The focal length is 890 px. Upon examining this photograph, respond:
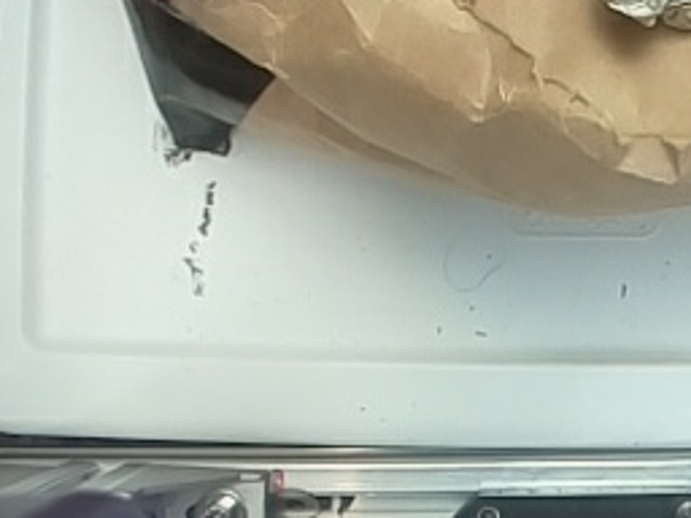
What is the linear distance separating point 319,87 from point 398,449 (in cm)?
14.3

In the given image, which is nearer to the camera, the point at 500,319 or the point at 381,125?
the point at 381,125

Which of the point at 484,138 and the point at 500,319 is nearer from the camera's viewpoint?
the point at 484,138

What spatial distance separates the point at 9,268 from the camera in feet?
1.00

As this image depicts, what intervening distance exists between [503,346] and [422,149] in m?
0.11

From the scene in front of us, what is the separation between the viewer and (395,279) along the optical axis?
0.934 feet

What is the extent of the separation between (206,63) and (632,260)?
0.14 metres

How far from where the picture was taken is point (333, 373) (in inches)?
11.27

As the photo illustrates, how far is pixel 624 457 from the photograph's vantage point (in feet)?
0.89

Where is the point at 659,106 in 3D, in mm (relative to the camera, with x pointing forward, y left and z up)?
(274, -99, 49)

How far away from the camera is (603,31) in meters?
0.28

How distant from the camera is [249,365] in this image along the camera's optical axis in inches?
11.43

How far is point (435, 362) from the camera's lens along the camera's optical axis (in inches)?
11.08

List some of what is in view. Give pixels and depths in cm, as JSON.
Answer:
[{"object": "paper bag", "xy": [460, 87], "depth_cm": 15.8}]

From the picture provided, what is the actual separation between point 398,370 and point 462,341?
22 mm

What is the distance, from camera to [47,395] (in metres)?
0.30

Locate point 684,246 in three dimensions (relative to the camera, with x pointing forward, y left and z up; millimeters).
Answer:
(271, -106, 4)

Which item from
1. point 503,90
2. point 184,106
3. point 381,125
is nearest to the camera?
point 503,90
